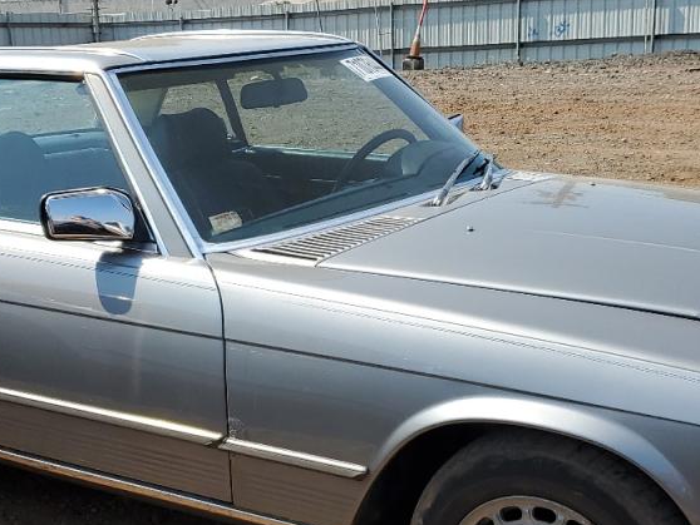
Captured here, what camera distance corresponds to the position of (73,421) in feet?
12.3

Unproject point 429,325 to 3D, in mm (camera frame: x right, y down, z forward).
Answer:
(200, 158, 3063)

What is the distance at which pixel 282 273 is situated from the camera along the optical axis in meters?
3.39

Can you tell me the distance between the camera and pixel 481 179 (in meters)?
4.27

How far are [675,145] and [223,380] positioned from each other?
9.79 metres

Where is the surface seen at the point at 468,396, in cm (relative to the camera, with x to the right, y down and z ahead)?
(29, 33, 296)

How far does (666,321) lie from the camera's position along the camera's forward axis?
2.93 meters

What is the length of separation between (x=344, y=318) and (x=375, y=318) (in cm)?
9

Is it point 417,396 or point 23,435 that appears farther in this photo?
point 23,435

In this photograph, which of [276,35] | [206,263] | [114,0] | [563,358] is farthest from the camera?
[114,0]

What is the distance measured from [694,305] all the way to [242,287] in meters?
1.20

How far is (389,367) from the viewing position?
3082mm

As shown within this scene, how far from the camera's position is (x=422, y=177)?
4228 mm

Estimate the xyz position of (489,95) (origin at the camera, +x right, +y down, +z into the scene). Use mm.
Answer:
(2031, -2400, 18043)

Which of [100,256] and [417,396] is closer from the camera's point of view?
[417,396]

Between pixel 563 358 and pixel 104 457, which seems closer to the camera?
pixel 563 358

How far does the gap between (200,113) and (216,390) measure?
42.0 inches

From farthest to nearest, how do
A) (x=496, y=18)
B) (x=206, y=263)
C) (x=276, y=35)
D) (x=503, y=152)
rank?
(x=496, y=18) → (x=503, y=152) → (x=276, y=35) → (x=206, y=263)

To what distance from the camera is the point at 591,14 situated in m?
22.7

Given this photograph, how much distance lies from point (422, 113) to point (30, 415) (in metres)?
1.80

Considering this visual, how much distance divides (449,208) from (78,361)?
49.5 inches

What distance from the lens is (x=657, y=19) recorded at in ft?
72.7

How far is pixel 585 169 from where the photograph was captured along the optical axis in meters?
11.0
